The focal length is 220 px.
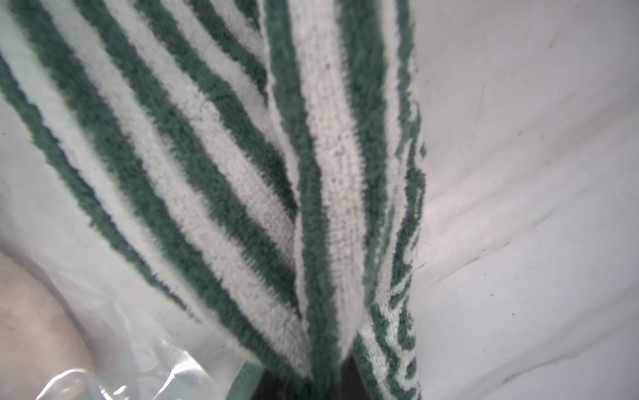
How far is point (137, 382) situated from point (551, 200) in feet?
0.938

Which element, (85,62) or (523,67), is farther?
(523,67)

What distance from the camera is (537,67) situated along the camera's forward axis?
104 millimetres

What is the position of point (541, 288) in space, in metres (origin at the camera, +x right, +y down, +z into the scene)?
(0.137, 0.050, 0.134)

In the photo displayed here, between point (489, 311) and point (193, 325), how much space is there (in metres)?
0.189

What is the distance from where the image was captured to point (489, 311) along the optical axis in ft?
0.455

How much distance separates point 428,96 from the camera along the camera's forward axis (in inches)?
4.25

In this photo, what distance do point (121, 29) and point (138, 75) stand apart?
0.013 meters

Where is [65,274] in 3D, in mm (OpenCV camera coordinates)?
(-154, 43, 139)

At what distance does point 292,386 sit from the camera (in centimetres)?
6.3

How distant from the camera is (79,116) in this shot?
72mm

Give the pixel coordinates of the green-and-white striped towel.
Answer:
[241, 173]

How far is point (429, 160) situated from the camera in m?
0.116

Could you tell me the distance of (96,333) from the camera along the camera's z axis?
151 mm

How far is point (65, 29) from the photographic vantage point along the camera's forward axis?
69mm

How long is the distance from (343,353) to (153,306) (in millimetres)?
136

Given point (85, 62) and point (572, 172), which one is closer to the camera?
point (85, 62)

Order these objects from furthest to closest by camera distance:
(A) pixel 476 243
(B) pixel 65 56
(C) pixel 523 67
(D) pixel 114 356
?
(D) pixel 114 356 > (A) pixel 476 243 > (C) pixel 523 67 > (B) pixel 65 56
